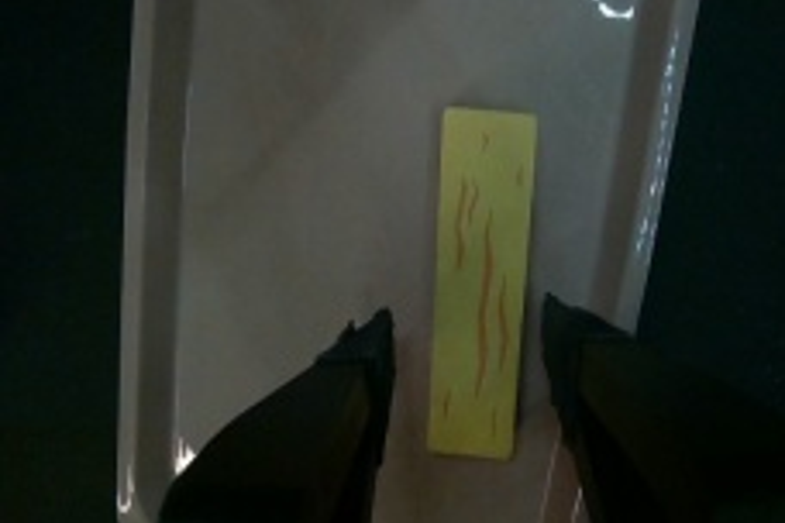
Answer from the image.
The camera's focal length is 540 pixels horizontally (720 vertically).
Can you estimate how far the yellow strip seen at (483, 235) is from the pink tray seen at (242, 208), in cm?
around 7.2 centimetres
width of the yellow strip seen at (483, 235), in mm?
around 26 millimetres
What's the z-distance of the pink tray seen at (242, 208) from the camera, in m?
around 0.161 metres
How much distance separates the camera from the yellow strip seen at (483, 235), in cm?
around 15.0 centimetres
